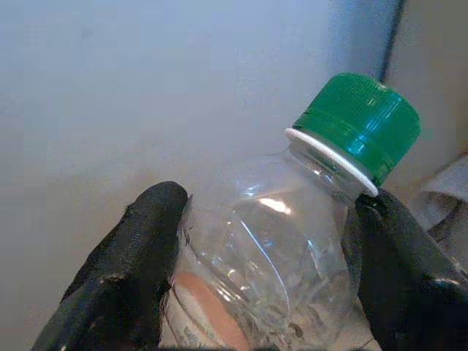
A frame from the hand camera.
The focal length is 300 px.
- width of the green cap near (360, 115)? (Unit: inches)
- 1.0 inches
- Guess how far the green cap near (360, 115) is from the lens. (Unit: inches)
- 2.7 inches
